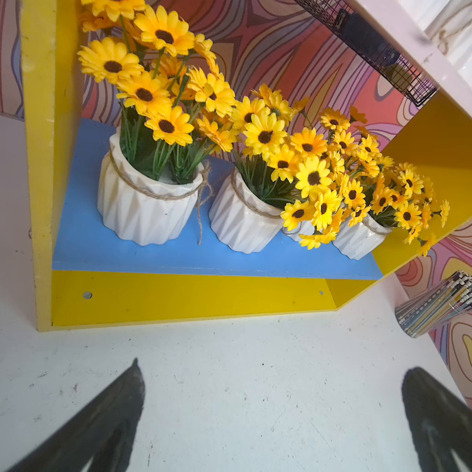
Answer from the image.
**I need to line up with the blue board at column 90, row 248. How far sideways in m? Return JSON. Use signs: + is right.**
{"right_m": -0.17}

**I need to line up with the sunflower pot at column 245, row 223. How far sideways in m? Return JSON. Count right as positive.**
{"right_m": -0.03}

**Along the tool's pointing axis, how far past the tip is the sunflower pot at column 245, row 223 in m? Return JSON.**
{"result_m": 0.21}

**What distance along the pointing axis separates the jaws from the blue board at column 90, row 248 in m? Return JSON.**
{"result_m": 0.15}

